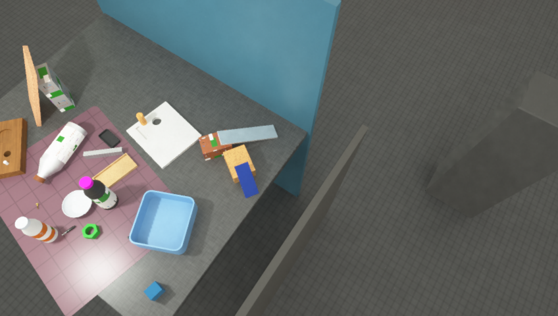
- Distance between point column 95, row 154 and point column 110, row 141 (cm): 6.6cm
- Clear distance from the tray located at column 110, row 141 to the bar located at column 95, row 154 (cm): 1.1cm
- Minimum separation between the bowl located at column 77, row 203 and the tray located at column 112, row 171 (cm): 3.4cm
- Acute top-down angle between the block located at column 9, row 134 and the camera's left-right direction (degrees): 76 deg
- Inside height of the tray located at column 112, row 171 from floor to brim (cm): 0.8cm
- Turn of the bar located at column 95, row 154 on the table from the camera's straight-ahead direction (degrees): 78 deg
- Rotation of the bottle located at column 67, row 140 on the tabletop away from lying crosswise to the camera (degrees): 68 deg
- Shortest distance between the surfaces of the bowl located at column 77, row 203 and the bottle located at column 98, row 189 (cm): 1.6cm
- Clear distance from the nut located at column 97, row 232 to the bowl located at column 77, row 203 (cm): 3.2cm
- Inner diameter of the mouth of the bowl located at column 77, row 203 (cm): 8.0cm
